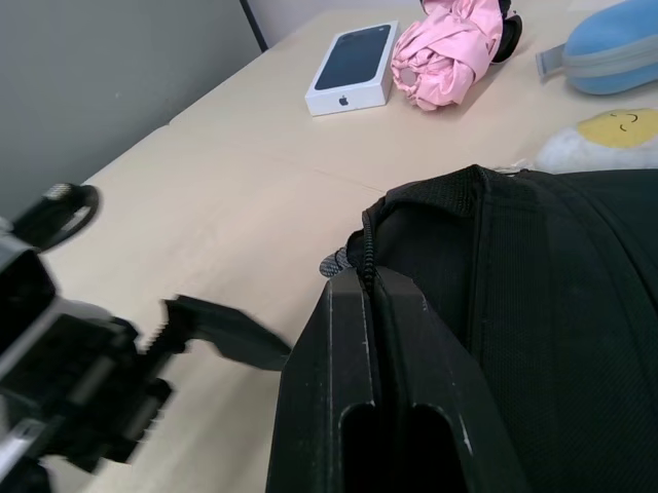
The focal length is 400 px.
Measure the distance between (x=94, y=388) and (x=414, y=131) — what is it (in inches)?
13.35

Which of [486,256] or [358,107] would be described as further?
[358,107]

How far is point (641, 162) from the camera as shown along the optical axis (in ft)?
0.849

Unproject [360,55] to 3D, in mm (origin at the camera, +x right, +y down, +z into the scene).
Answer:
(40, -235, 503)

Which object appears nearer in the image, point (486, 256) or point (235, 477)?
point (486, 256)

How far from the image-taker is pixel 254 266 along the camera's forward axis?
0.330 m

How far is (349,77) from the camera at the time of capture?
474 mm

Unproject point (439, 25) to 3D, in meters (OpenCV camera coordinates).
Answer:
(0.111, -0.218, 0.399)

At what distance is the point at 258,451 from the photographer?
0.223 m

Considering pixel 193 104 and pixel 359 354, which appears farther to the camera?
pixel 193 104

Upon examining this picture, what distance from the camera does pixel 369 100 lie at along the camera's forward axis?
0.457 meters

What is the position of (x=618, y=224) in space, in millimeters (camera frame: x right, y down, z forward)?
(114, -7, 156)

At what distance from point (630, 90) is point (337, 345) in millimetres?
410

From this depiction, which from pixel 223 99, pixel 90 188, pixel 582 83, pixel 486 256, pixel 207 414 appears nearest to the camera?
pixel 486 256

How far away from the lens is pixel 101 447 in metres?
0.166

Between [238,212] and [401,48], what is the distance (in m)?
0.230

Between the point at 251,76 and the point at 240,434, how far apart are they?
0.587 meters

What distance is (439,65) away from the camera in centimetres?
38.7

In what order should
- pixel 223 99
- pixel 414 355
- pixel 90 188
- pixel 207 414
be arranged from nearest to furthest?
pixel 414 355 → pixel 90 188 → pixel 207 414 → pixel 223 99

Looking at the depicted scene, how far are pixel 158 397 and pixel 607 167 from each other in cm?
30.6

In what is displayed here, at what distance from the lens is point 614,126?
27.8 cm

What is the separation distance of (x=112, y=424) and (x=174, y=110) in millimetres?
640

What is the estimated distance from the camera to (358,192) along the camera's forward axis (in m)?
0.356
